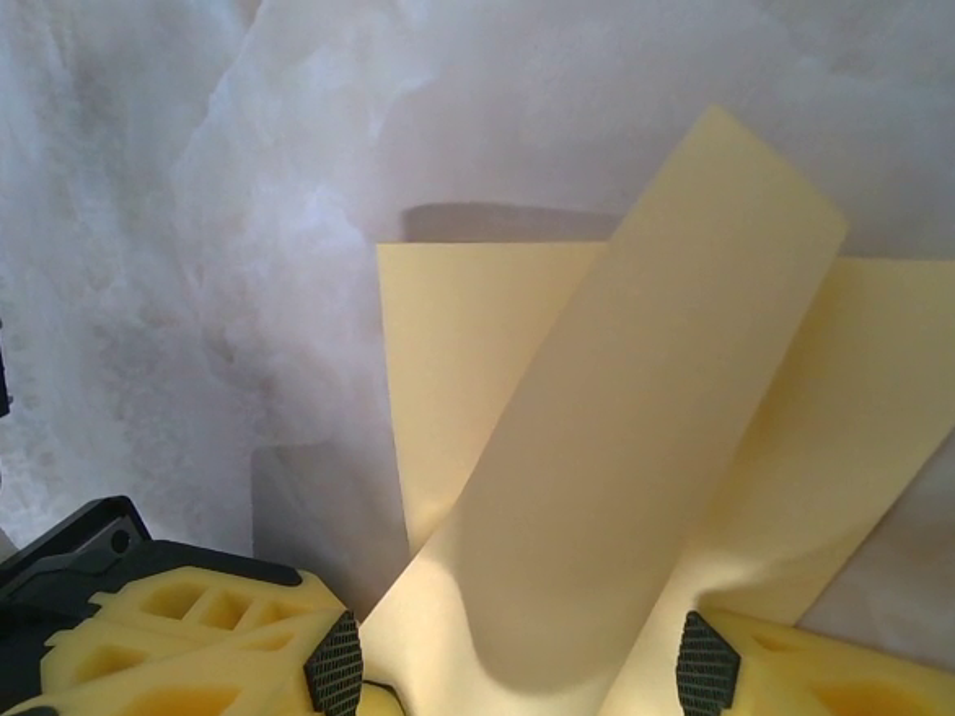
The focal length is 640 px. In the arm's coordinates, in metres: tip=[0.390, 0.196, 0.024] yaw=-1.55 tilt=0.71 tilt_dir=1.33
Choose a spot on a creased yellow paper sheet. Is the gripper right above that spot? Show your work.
Creased yellow paper sheet: at (501, 636)
Going straight down, the gripper lands at: (552, 620)
Gap right in the image ≈ -0.010 m
Gap up in the image ≈ -0.007 m
Image right, in the arm's axes = (cos(yaw), sin(yaw)) = (cos(-1.55), sin(-1.55)) = (0.021, -1.000)
Image up, in the arm's axes = (-sin(yaw), cos(yaw)) = (1.000, 0.021)
Move = gap right × image right + gap up × image up = -0.010 × (0.021, -1.000) + (-0.007) × (1.000, 0.021) = (-0.007, 0.010) m
Target = tip + move = (0.390, 0.196) + (-0.007, 0.010) = (0.383, 0.206) m
Distance to move = √((-0.007)² + 0.010²) = 0.012 m
Lined up (within 0.02 m)? 0.012 < 0.02, so yes
